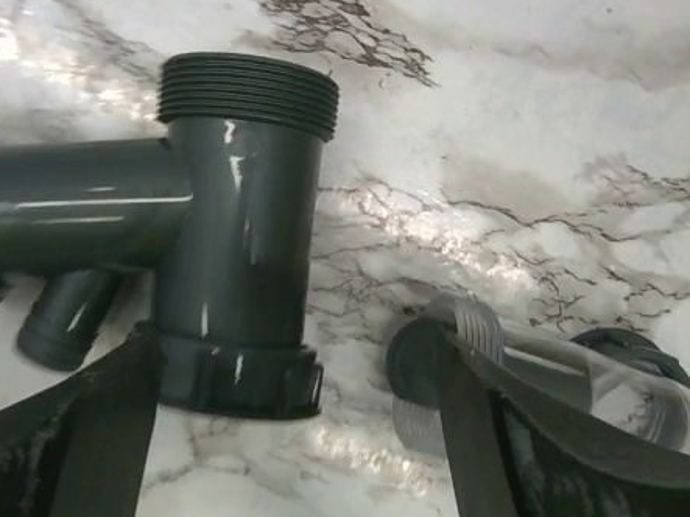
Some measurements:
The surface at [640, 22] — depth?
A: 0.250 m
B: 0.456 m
A

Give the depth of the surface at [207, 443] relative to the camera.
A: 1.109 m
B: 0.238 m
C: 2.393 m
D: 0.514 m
B

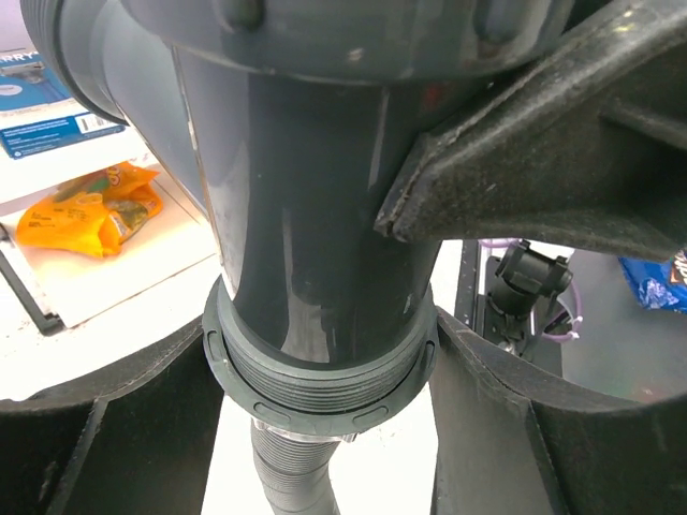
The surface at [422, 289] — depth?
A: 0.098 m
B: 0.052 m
A

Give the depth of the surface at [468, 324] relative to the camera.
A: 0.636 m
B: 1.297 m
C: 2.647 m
A

